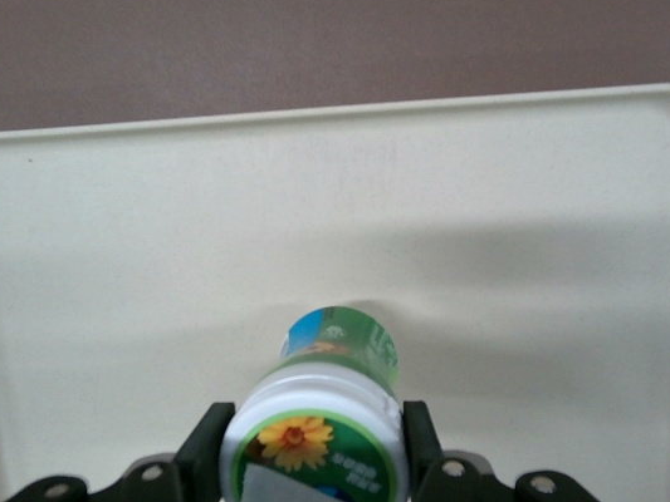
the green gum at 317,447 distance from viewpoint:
12.8 cm
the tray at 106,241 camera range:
24.9 cm
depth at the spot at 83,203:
24.7 cm
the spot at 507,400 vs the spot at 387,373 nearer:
the spot at 387,373
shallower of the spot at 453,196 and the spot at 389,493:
the spot at 389,493
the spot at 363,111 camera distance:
22.0 cm
